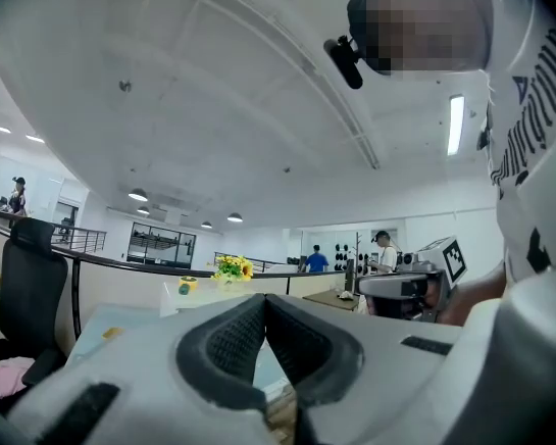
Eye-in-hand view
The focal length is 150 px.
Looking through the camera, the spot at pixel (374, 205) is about 3.15 m away.
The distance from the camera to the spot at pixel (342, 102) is 1.77 m.
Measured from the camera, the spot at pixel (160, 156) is 3.11 m away.
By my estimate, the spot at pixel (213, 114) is 2.34 m from the camera.
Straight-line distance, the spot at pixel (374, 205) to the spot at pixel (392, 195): 0.44 m.
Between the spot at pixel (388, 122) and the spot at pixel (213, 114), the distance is 3.12 m.
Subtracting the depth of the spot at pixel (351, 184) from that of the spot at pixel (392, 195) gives -0.63 m.
